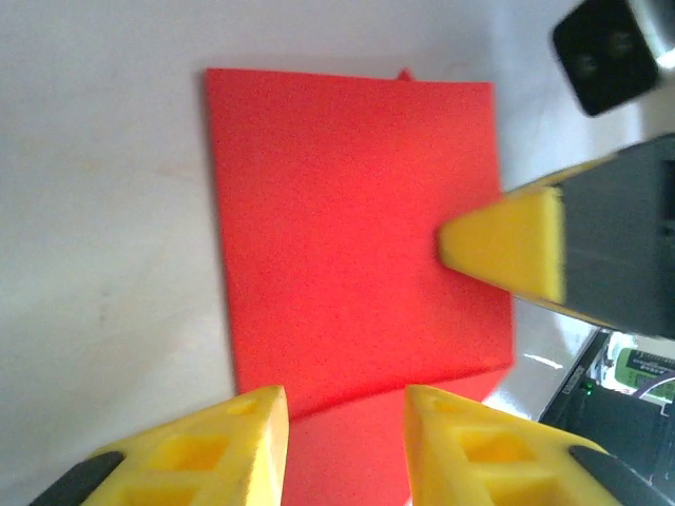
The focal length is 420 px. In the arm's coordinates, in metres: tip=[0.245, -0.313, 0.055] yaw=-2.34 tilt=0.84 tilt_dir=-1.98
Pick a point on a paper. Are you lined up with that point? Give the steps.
Paper: pixel (348, 233)
Going straight down, the gripper lands at: (251, 359)
Offset right in the image ≈ 0.034 m
Offset up in the image ≈ 0.033 m
Image right, in the arm's axes = (cos(yaw), sin(yaw)) = (cos(-2.34), sin(-2.34)) = (-0.696, -0.718)
Image up, in the arm's axes = (-sin(yaw), cos(yaw)) = (0.718, -0.696)
Move = offset right × image right + offset up × image up = 0.034 × (-0.696, -0.718) + 0.033 × (0.718, -0.696) = (0.000, -0.047) m
New position = tip + move = (0.245, -0.313) + (0.000, -0.047) = (0.245, -0.360) m
Length of the move = √(0.000² + (-0.047)²) = 0.047 m
Lined up (within 0.02 m)? 0.047 ≥ 0.02, so no
